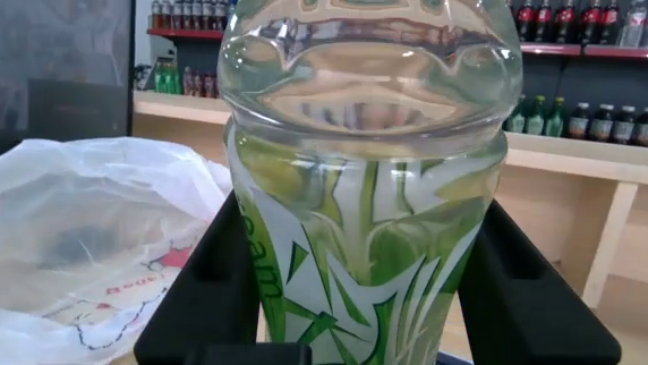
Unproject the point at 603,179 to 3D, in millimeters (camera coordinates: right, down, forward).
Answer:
(332, -3, 439)

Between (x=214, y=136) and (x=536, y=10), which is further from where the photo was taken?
(x=536, y=10)

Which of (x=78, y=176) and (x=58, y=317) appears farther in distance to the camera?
(x=78, y=176)

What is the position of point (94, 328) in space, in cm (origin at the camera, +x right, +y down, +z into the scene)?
(-20.9, 13.3, 34.0)

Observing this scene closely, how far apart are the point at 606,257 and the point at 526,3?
156.6 cm

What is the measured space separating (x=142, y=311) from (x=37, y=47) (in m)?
0.544

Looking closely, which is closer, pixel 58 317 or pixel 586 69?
pixel 58 317

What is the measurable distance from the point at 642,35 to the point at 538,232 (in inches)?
57.87

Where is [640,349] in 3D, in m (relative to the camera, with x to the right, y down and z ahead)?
(0.329, 0.174, 0.384)

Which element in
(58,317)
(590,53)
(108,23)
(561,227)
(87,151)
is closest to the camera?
(58,317)

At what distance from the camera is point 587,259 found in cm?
44.2

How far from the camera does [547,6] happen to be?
1.580 metres

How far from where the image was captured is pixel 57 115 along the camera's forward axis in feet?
2.070

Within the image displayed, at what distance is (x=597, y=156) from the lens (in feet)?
1.400

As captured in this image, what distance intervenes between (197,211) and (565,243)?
19.83 inches

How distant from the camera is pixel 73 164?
0.446m

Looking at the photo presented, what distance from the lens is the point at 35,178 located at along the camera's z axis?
43.5 cm

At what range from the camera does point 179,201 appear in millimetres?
502

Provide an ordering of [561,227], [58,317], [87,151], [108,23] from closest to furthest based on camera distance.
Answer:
1. [58,317]
2. [87,151]
3. [561,227]
4. [108,23]

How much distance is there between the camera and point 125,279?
0.454 m

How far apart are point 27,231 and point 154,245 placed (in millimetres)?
142

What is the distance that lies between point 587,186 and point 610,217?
0.240 ft

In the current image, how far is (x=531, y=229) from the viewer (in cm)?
54.2
